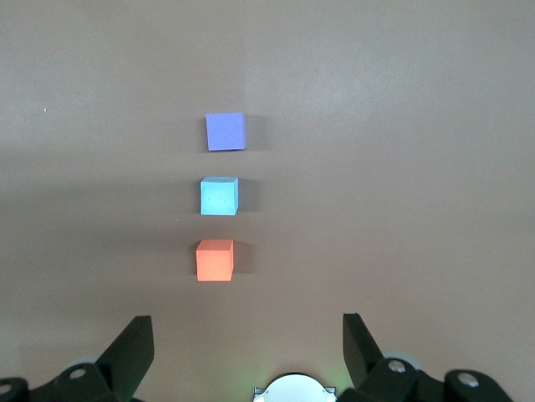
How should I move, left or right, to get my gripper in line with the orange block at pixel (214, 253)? left
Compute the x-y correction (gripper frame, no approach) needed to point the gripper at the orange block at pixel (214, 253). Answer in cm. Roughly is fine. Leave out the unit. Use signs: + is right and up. [-9, -8]
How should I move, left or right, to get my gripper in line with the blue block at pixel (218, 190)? left
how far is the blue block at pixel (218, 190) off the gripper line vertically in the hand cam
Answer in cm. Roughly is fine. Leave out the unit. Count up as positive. +3
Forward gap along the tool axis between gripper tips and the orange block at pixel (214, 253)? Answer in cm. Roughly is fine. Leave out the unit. 42
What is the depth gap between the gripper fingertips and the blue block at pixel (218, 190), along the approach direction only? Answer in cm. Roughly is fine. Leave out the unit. 40
